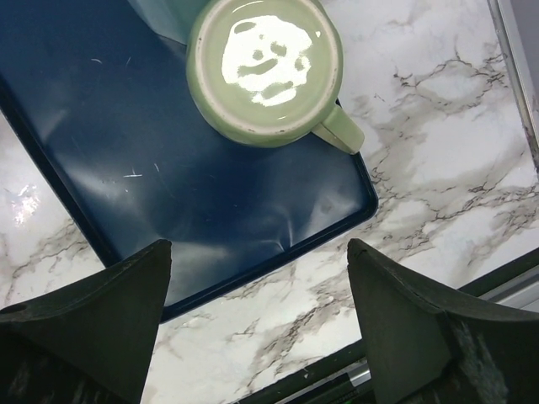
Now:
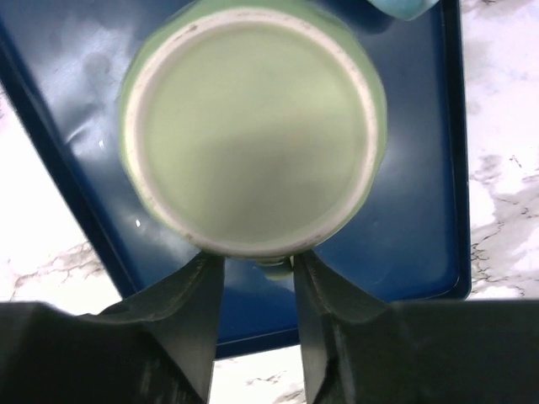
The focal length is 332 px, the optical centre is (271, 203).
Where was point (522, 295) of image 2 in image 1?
[428, 205]
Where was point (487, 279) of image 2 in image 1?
[395, 196]
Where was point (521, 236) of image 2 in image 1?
[407, 155]
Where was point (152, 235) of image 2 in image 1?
[122, 205]
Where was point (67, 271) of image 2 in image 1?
[56, 255]
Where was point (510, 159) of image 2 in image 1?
[374, 96]
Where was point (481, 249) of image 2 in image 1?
[381, 171]
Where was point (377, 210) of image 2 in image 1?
[290, 153]
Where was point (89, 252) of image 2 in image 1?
[73, 233]
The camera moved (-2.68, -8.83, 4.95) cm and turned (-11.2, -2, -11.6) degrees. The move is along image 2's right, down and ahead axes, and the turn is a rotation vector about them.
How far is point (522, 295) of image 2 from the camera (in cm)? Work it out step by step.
In image 1: (428, 205)
Lens distortion: small
Corrected for the turn = (428, 205) rotated by (11.2, 2, 11.6) degrees = (447, 173)
Parallax in y = 173 - 295 = -122 px
Pixels from centre = 173 - 203 = -30 px
Depth = (focal length × move down - pixels from centre × move ahead) / parallax = (332 × (-8.83) - (-30) × 4.95) / (-122) = (-2931.56 - (-148.5)) / (-122) = -2783.06 / (-122) = 22.8 cm
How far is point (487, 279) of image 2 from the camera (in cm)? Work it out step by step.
In image 1: (395, 196)
Lens distortion: small
Corrected for the turn = (395, 196) rotated by (11.2, 2, 11.6) degrees = (416, 157)
Parallax in y = 157 - 279 = -122 px
Pixels from centre = 157 - 203 = -46 px
Depth = (focal length × move down - pixels from centre × move ahead) / parallax = (332 × (-8.83) - (-46) × 4.95) / (-122) = (-2931.56 - (-227.7)) / (-122) = -2703.86 / (-122) = 22.2 cm
